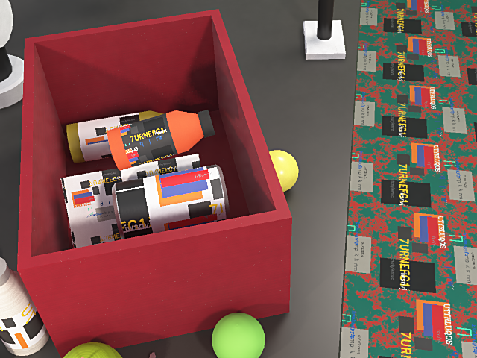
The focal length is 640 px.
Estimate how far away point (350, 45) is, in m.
1.092
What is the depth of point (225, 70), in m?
0.821
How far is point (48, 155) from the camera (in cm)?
79.3
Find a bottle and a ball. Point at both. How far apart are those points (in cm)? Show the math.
Bottle: pixel (158, 137), depth ≈ 71.4 cm
Ball: pixel (238, 336), depth ≈ 66.2 cm
Difference in the image plane ≈ 22.6 cm
Depth difference = 71.4 − 66.2 = 5.2 cm
Straight-line distance = √(difference in the image plane² + depth difference²) = √(22.6² + 5.2²) = 23.2 cm
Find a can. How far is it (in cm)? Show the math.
Location: (170, 201)
Opposite edges: (115, 211), (226, 191)
Apparent size = √((226 − 115)² + (211 − 191)²) = 113 px
Physical size ≈ 12.0 cm
Distance from the camera = focal length × physical size ÷ apparent size = 640 × 12.0 ÷ 113 = 68.0 cm
